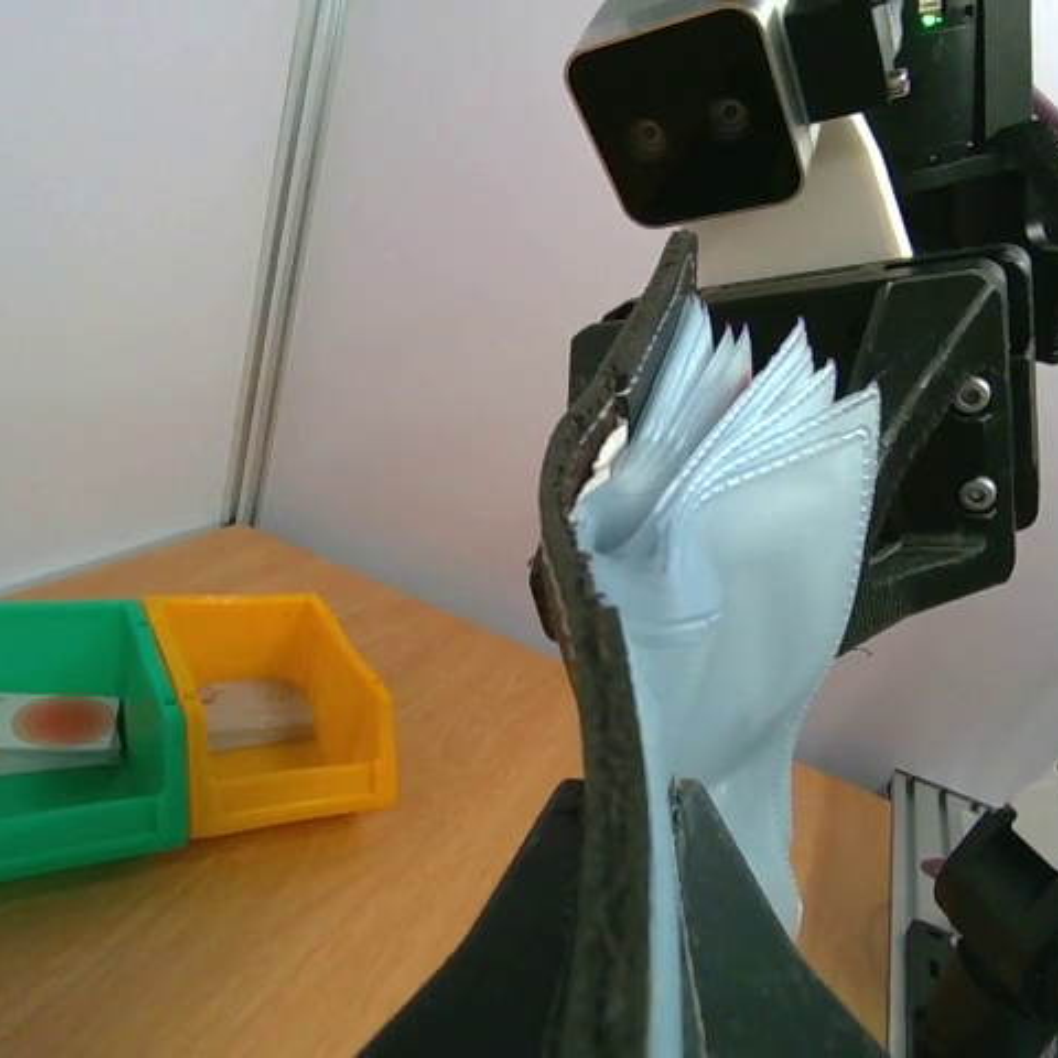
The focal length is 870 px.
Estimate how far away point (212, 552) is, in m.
0.83
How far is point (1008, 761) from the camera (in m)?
0.76
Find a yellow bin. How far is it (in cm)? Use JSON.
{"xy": [217, 638], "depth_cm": 60.0}
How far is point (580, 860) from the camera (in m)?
0.07
